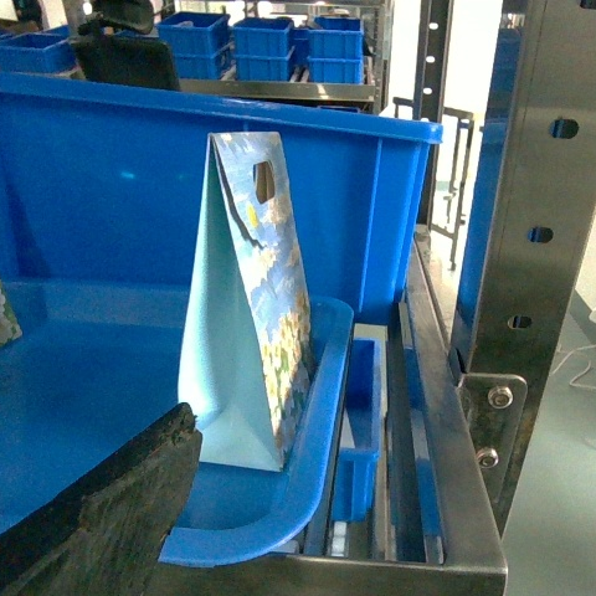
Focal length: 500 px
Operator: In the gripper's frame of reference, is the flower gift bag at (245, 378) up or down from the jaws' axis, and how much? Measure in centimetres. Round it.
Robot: Down by 8 centimetres
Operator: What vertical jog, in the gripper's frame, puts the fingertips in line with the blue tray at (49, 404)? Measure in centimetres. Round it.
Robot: Down by 13 centimetres
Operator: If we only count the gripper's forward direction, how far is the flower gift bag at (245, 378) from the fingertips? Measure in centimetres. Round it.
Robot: Roughly 11 centimetres
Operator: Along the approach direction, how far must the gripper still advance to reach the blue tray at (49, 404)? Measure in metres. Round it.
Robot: Roughly 0.15 metres
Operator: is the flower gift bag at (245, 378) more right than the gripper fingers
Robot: No
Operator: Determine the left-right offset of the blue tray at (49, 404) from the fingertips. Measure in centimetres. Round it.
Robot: Left by 20 centimetres
